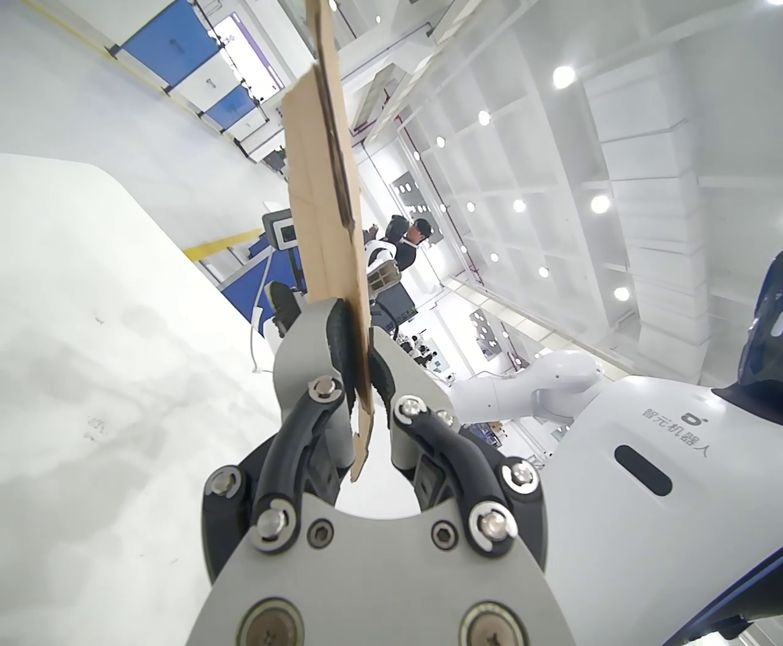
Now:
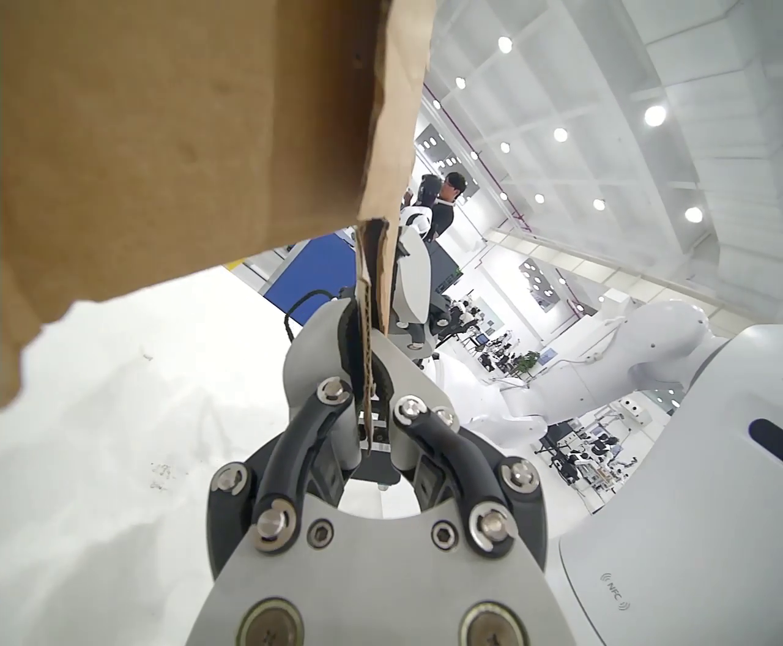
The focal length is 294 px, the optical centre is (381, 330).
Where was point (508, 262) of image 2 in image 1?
[460, 309]
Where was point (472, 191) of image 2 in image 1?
[437, 239]
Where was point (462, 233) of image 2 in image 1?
[422, 275]
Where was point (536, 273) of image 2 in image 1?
[484, 323]
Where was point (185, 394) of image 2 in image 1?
[131, 360]
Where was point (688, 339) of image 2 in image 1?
[585, 379]
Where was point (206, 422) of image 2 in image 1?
[146, 390]
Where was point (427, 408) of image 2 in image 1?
on the gripper
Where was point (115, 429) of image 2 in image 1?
[59, 375]
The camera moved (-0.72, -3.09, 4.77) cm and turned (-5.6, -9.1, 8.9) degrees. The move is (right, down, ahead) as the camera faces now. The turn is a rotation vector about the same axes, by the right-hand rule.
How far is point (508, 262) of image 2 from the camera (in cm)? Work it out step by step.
Same point in image 1: (460, 309)
Lens distortion: small
Without the rotation = (460, 309) rotated by (5.6, 9.1, -8.9) degrees = (507, 261)
Disparity in x = 507 - 508 = -1 px, too small to triangulate
Depth by eye ≈ 620.6 cm
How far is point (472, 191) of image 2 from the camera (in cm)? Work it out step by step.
Same point in image 1: (437, 239)
Lens distortion: small
Without the rotation = (437, 239) rotated by (5.6, 9.1, -8.9) degrees = (472, 190)
Disparity in y = 190 - 191 = -1 px, too small to triangulate
Depth by eye ≈ 666.1 cm
